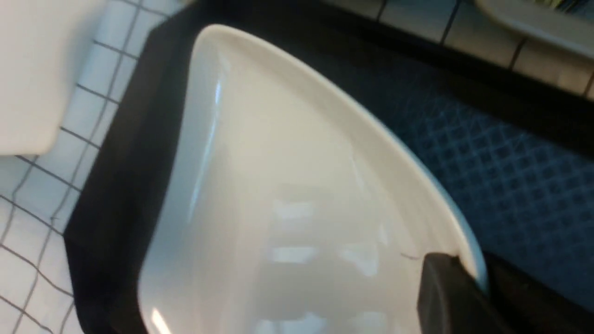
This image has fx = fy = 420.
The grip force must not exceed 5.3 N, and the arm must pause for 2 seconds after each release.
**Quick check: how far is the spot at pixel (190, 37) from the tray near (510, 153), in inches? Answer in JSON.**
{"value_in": 9.6}

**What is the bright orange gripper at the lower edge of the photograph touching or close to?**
The gripper at the lower edge is black rather than orange, and it is at the rim of the large white dish.

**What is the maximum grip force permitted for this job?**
The maximum permitted grip force is 5.3 N.

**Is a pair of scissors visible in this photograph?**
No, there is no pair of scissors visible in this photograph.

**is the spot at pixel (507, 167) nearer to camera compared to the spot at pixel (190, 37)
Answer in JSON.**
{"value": true}

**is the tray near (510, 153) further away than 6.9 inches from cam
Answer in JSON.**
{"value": true}

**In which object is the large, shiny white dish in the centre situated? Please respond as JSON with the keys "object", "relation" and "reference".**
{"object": "large white dish", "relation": "in", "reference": "black tray-like container"}

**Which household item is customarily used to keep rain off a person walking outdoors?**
An umbrella

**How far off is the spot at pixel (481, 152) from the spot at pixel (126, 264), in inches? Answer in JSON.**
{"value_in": 10.9}

